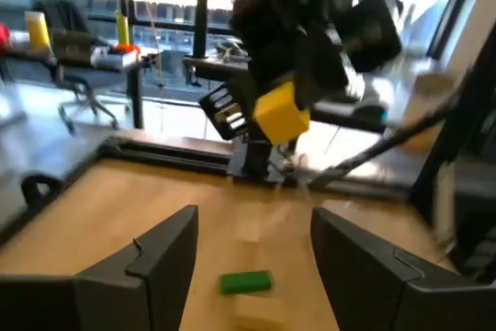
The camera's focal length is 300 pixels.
(1) For alignment with the yellow block seen at <284, 122>, how should the TCP move sideways and vertically in the tool frame in centimeters? A rough figure will do. Just the number. Count left and up as positive.
Solution: -4, 0
(2) How far must I push the gripper forward so the fingertips line up with the green block seen at <245, 281> in centimeters? A rough figure will do. Just the number.
Solution: 25
(3) Give me the side offset to the plain tan block seen at <259, 312>, measured from the fingertips. In centimeters, please. A rough figure will do. Just the number. Count left as positive.
Solution: -3
